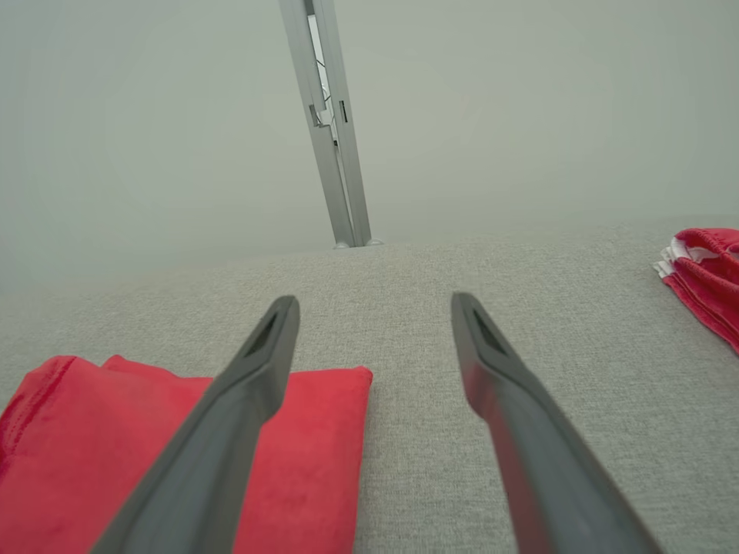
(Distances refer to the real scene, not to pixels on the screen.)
The distance of the point at [323, 222] from the point at [159, 235] is about 37cm.
The camera is separated from the point at [323, 222] by 75cm.
The point at [710, 244] is at a depth of 27cm.
The camera sees the point at [310, 185] at a depth of 71cm.
The point at [290, 128] lies at roughly 66cm from the camera.
The vector from the point at [415, 150] to the point at [489, 141] has a length of 12cm.
The camera's distance to the point at [489, 141] comes out to 65cm.
A string stretched from the point at [290, 128] to the point at [310, 185] would measure 11cm.
